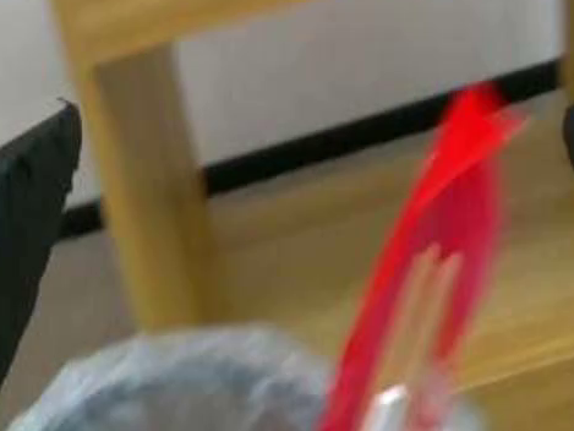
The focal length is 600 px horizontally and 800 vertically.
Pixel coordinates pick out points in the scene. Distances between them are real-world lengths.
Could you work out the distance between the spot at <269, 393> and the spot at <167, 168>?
I get 39.6 cm.
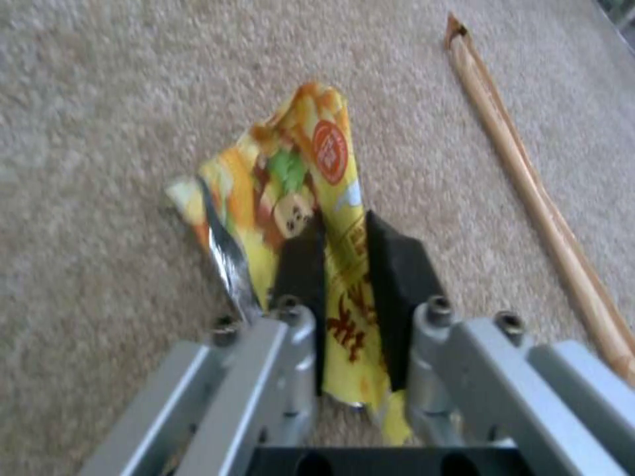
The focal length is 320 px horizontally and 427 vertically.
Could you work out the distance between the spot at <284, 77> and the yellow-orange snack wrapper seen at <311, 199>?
I get 7.8 cm.
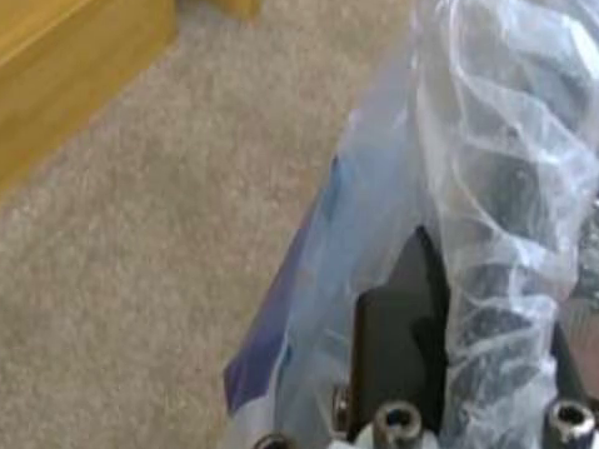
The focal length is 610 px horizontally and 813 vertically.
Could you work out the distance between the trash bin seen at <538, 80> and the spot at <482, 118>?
I get 1.1 cm.
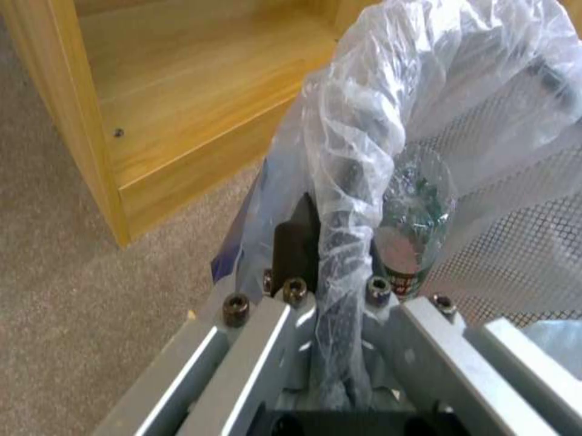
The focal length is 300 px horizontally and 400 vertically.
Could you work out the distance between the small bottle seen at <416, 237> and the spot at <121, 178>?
I get 34.2 cm.
